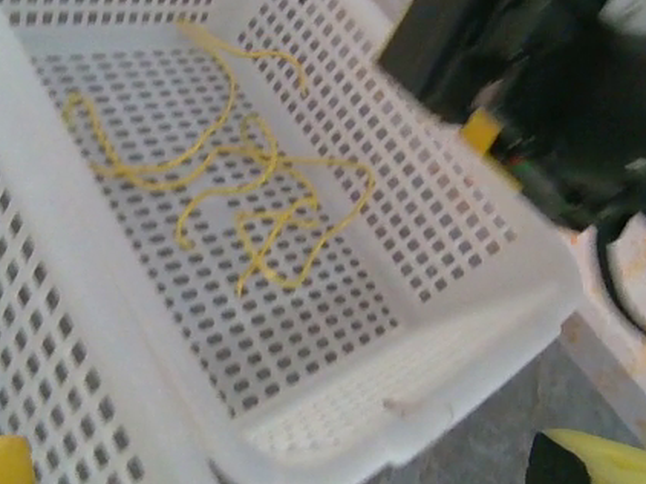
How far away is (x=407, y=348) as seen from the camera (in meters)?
0.36

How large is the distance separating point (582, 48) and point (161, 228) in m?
0.23

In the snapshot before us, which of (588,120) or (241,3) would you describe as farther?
(241,3)

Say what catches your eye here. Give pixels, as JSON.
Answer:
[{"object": "yellow cable", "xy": [239, 186]}]

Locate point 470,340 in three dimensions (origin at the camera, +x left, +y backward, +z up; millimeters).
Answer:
(-72, -305, -49)

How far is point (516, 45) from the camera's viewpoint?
0.21m

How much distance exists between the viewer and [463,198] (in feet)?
1.27

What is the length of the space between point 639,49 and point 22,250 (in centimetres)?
21.8

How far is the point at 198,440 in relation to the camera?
0.18 metres

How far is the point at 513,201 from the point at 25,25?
317 millimetres

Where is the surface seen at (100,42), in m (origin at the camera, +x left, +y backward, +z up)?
(0.150, -0.393, 0.135)

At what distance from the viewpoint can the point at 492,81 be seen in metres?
0.23

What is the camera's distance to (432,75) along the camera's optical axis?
0.761 feet

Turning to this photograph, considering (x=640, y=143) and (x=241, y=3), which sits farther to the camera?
(x=241, y=3)

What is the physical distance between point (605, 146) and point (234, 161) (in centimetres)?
25.0

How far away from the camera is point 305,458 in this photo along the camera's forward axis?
201 millimetres

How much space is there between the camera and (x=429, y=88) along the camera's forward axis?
23.2 centimetres

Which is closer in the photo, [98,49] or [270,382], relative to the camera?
[270,382]
